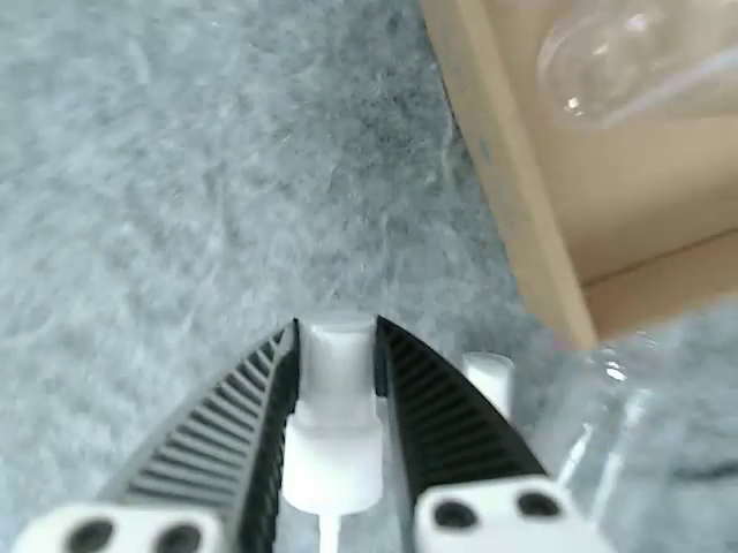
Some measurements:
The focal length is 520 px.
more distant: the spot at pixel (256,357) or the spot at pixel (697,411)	The spot at pixel (697,411)
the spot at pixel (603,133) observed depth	0.178 m
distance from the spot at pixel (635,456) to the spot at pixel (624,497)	0.017 m
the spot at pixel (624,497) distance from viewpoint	0.198 m
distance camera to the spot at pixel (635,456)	0.194 m
